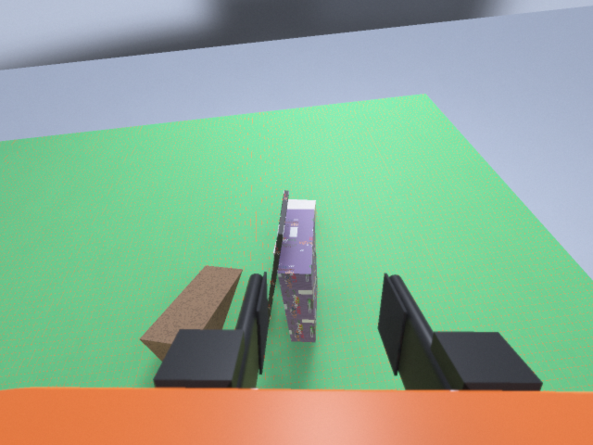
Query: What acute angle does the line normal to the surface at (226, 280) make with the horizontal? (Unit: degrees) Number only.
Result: 66
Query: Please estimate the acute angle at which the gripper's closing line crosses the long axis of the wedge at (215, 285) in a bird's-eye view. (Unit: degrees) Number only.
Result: 81
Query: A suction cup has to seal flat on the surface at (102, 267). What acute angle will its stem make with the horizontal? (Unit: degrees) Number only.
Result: 90
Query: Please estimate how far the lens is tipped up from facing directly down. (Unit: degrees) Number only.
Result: 44
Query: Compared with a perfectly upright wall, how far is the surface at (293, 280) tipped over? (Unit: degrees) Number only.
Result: 0
